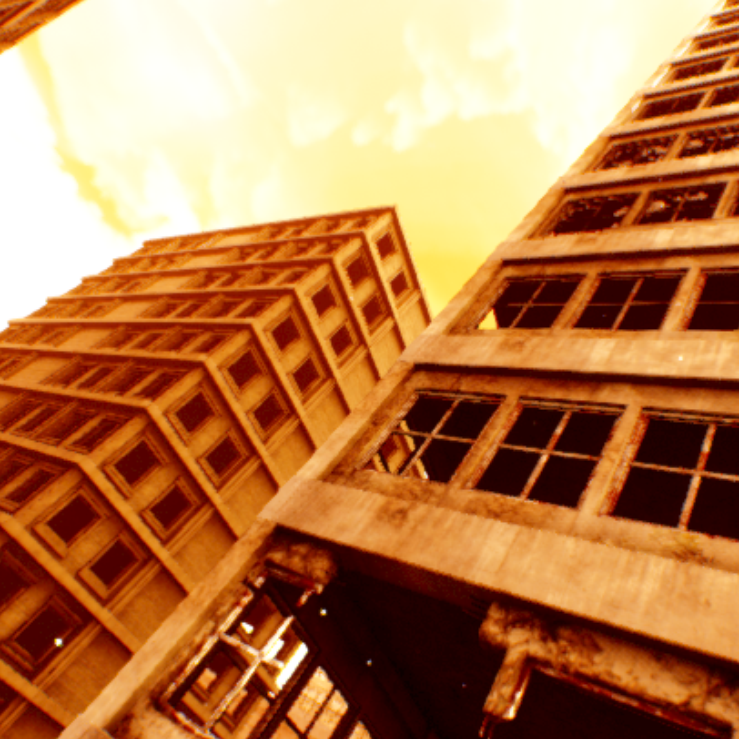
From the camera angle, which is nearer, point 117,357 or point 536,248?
point 536,248

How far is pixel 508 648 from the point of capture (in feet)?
13.8

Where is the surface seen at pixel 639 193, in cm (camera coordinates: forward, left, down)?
(1056, -489, -312)

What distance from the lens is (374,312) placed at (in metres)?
34.6

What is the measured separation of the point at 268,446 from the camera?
27.2 metres

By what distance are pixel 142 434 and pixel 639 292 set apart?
19.1m

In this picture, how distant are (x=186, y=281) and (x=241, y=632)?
20909 millimetres

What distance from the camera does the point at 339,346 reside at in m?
33.4

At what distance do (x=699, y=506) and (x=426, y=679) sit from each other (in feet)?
13.8

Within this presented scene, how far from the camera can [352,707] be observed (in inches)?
293

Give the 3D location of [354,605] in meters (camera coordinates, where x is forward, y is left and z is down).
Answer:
(7.06, 0.19, 2.96)

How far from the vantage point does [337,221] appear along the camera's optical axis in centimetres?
3630

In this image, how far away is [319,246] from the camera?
3330cm

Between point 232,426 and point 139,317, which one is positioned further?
point 139,317

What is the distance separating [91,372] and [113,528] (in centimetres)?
988

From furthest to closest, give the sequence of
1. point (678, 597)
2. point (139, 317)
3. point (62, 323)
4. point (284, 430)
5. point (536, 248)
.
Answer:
point (62, 323) → point (139, 317) → point (284, 430) → point (536, 248) → point (678, 597)

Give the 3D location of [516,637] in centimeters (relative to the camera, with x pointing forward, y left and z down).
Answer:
(425, -113, 207)

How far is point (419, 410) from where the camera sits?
818cm

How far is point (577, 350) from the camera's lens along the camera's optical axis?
6907mm

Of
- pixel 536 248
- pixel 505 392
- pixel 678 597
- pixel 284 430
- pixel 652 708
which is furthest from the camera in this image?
pixel 284 430

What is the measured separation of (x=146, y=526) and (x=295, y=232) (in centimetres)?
2147

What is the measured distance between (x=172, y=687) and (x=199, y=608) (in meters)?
0.70

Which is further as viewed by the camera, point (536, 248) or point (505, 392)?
point (536, 248)
